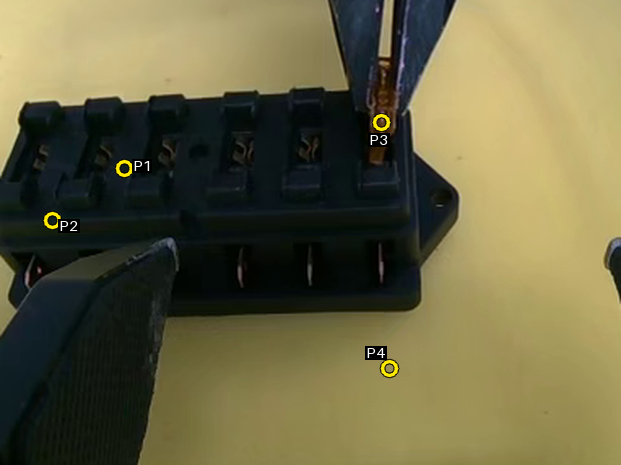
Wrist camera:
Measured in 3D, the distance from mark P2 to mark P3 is 71 mm.
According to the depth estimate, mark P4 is 139 mm from the camera.
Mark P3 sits 127 mm from the camera.
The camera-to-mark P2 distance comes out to 134 mm.
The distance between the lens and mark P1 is 141 mm.
